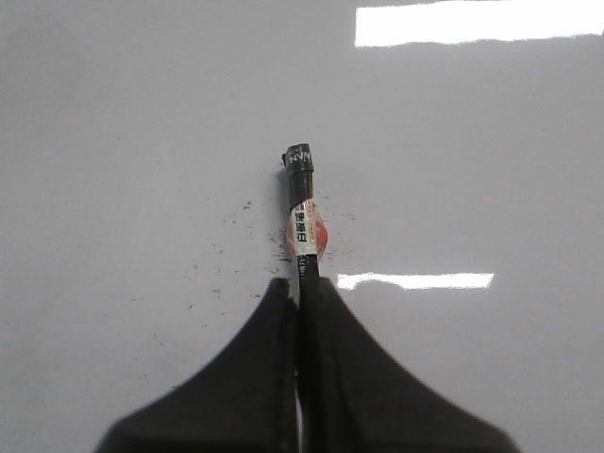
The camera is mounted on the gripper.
Question: Depth to the surface at (54,154), please. (in cm)
Answer: I'd estimate 35.7cm.

Question: Along the camera's viewing axis, how much farther is the surface at (441,394) than the surface at (224,398), in cm?
Answer: The surface at (441,394) sits 24.9cm further back.

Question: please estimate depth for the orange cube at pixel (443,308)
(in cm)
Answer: I don't see any orange cube in this image.

